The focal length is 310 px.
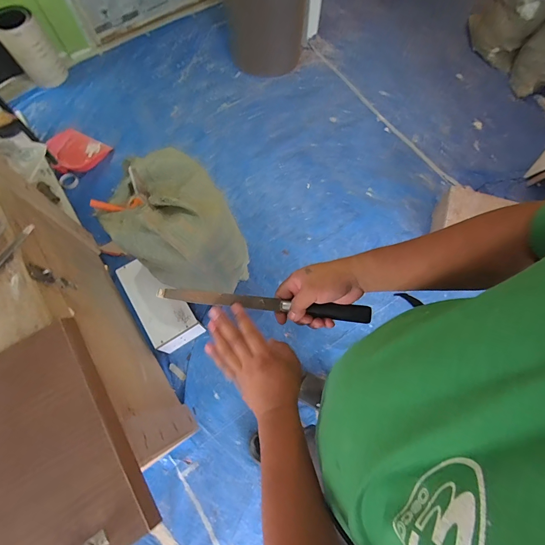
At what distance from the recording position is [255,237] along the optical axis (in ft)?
5.01

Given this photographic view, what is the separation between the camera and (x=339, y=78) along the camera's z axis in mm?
1834

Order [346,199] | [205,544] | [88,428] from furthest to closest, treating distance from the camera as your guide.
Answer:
[346,199] > [205,544] > [88,428]

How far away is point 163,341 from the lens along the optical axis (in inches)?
46.06

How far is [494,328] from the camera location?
216 mm

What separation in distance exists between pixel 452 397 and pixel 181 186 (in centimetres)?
93.4

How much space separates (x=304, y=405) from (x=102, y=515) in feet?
2.80

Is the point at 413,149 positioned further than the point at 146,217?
Yes

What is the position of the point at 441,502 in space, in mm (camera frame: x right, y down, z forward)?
(102, 140, 191)

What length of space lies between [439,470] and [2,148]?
1.80 m

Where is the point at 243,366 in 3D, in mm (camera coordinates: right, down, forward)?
(-41, 130, 436)

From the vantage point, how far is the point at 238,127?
5.792ft

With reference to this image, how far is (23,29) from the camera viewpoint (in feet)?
5.44

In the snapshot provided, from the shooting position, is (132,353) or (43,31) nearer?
(132,353)

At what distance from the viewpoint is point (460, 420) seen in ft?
0.68

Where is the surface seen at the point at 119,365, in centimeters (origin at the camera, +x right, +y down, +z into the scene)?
(-42.2, 25.7, 86.4)

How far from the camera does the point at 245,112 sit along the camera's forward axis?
1.79m

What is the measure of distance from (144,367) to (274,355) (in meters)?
0.74

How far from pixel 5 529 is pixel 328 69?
2.22 meters

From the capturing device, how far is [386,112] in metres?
1.80

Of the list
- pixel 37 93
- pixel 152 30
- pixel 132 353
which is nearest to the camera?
pixel 132 353

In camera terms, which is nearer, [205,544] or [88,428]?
[88,428]

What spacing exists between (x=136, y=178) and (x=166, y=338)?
577mm
